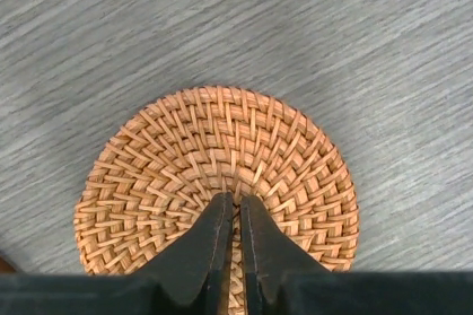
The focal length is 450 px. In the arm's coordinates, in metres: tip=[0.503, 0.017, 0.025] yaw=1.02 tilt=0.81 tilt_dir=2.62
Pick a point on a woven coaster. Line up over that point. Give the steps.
Woven coaster: at (199, 143)
Where the gripper would land: (236, 203)
Offset right in the picture: about -0.013 m
Offset up in the picture: about 0.020 m
Picture right, in the arm's axes = (cos(yaw), sin(yaw)) = (cos(1.02), sin(1.02)) = (0.523, 0.852)
Picture up, in the arm's axes = (-sin(yaw), cos(yaw)) = (-0.852, 0.523)
Move = offset right * picture right + offset up * picture up = -0.013 * (0.523, 0.852) + 0.020 * (-0.852, 0.523) = (-0.024, -0.001) m
New position = tip + move = (0.503, 0.017) + (-0.024, -0.001) = (0.479, 0.016) m
Distance to move = sqrt((-0.024)^2 + (-0.001)^2) = 0.024 m
Already lined up (within 0.02 m)? 0.024 >= 0.02, so no
